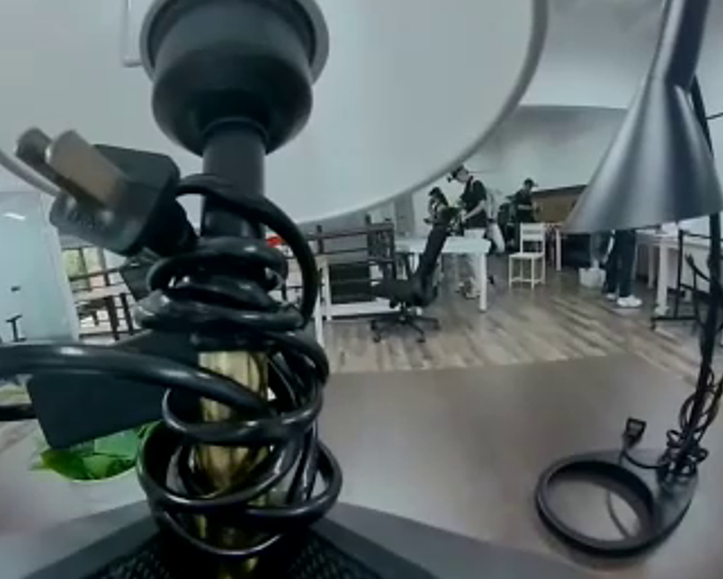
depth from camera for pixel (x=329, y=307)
368 centimeters.
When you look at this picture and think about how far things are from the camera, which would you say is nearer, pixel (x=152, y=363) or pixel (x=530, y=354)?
Pixel (x=152, y=363).
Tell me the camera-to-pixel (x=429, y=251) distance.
292 centimeters.
